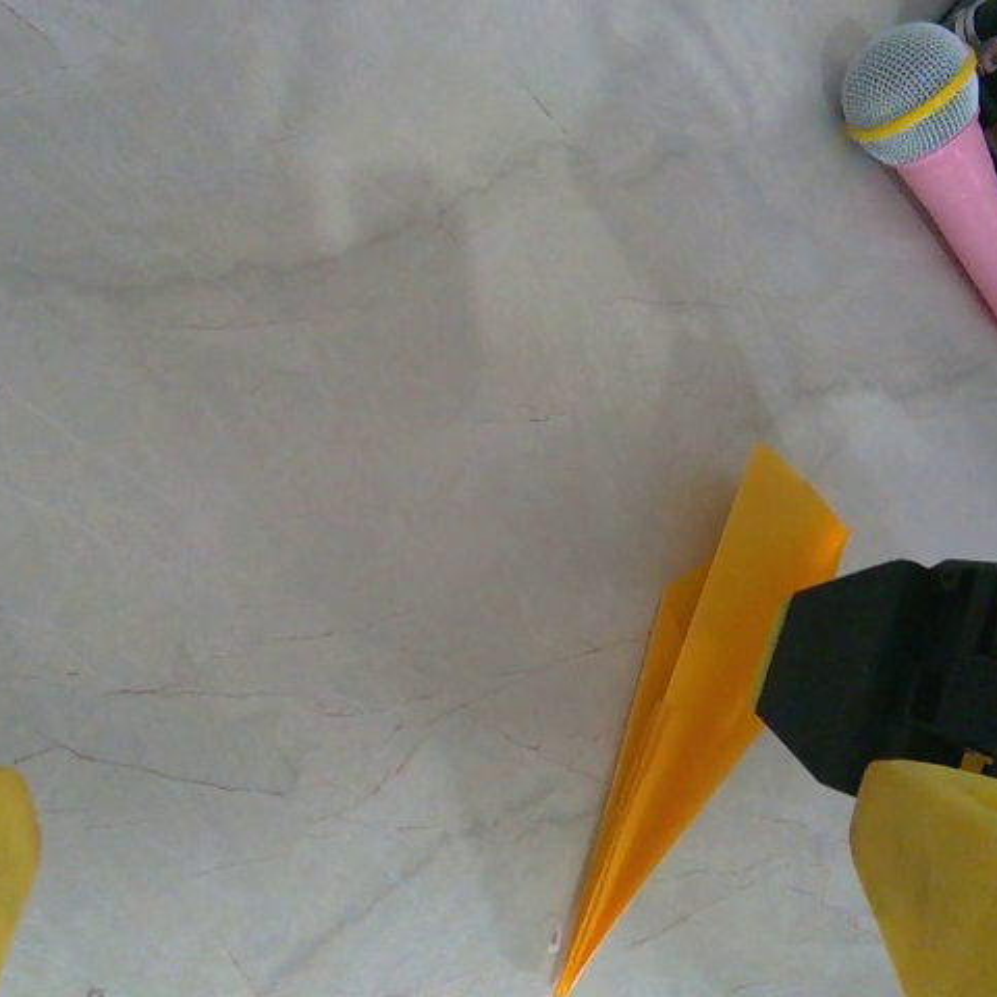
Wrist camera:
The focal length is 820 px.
the orange-yellow paper at (x=692, y=721) lateral offset from jaws ... Right by 9.1 centimeters.
fingertip advance needed to reach the orange-yellow paper at (x=692, y=721) ... 15.7 centimeters.
